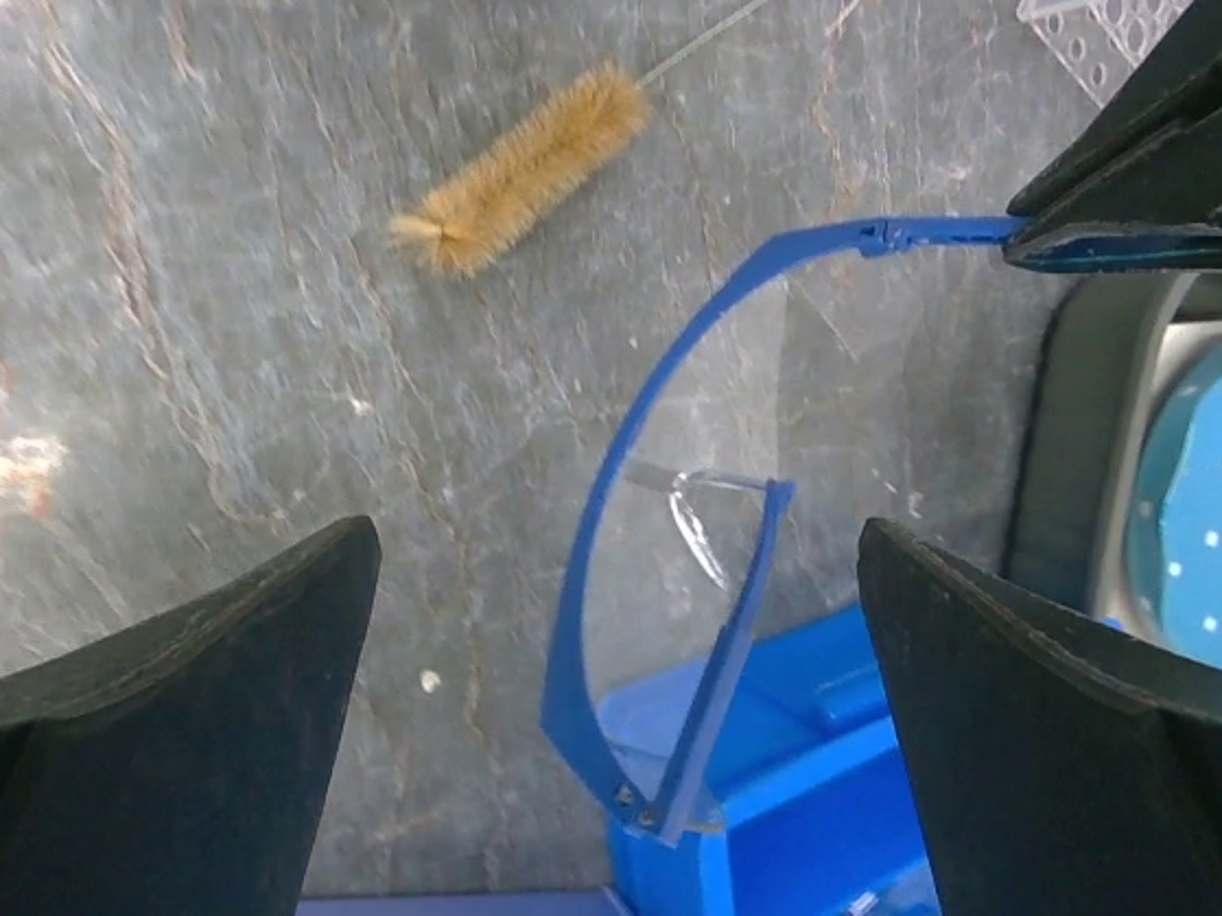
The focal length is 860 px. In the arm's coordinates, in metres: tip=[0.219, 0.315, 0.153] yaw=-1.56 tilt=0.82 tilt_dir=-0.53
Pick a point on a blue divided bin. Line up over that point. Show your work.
Blue divided bin: at (807, 774)
Going straight down, the gripper lands at: (401, 410)
Offset right in the picture ≈ 0.098 m
Offset up in the picture ≈ -0.111 m
Picture right, in the arm's axes = (cos(yaw), sin(yaw)) = (cos(-1.56), sin(-1.56)) = (0.011, -1.000)
Picture up, in the arm's axes = (-sin(yaw), cos(yaw)) = (1.000, 0.011)
Move = offset right · picture right + offset up · picture up = 0.098 · (0.011, -1.000) + (-0.111) · (1.000, 0.011) = (-0.110, -0.099) m
Target = tip + move = (0.219, 0.315) + (-0.110, -0.099) = (0.109, 0.216) m
Length of the move = √((-0.110)² + (-0.099)²) = 0.148 m
Lined up already (within 0.02 m)? 0.148 ≥ 0.02, so no
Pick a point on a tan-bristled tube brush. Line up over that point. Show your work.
Tan-bristled tube brush: at (490, 204)
Going straight down, the gripper lands at: (401, 410)
Offset right in the picture ≈ 0.022 m
Offset up in the picture ≈ 0.063 m
Picture right, in the arm's axes = (cos(yaw), sin(yaw)) = (cos(-1.56), sin(-1.56)) = (0.011, -1.000)
Picture up, in the arm's axes = (-sin(yaw), cos(yaw)) = (1.000, 0.011)
Move = offset right · picture right + offset up · picture up = 0.022 · (0.011, -1.000) + 0.063 · (1.000, 0.011) = (0.063, -0.021) m
Target = tip + move = (0.219, 0.315) + (0.063, -0.021) = (0.282, 0.294) m
Length of the move = √(0.063² + (-0.021)²) = 0.066 m
Lined up already (within 0.02 m)? 0.066 ≥ 0.02, so no
